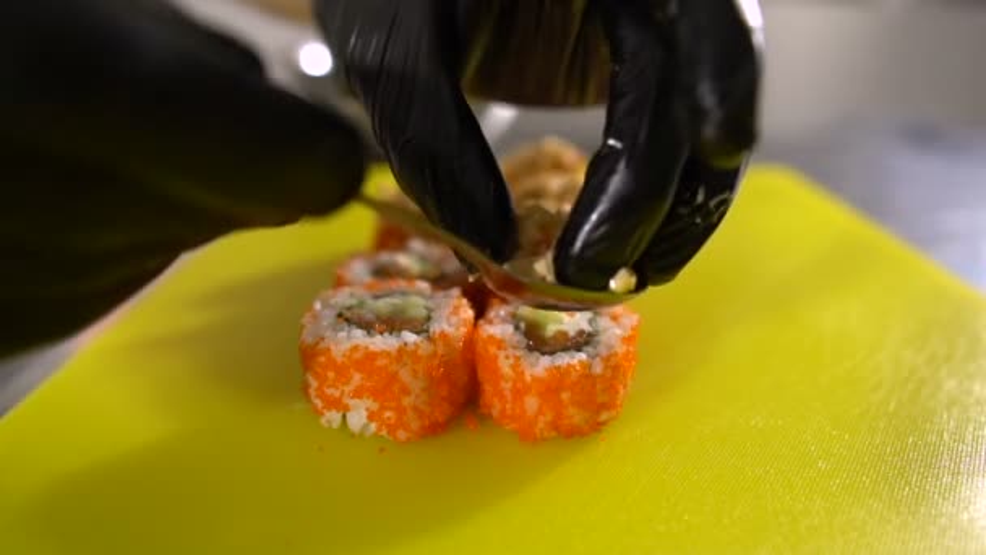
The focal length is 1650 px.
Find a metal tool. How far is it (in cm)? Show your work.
Pixel: (513, 271)
Edges: (357, 200), (620, 304)
Span in the image = sqrt((620 - 357)^2 + (304 - 200)^2) = 283 px
Physical span: about 6.5 cm
Depth = focal length * physical span / span in the image = 1650 * 6.5 / 283 = 37.9 cm
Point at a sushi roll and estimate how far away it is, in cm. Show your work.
Pixel: (388, 357)
Edges: (302, 356), (471, 359)
Span in the image = sqrt((471 - 302)^2 + (359 - 356)^2) = 169 px
Physical span: about 4.4 cm
Depth = focal length * physical span / span in the image = 1650 * 4.4 / 169 = 43.0 cm
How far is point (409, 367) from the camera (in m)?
0.42
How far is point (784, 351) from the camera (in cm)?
45.8
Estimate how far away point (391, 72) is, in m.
0.40
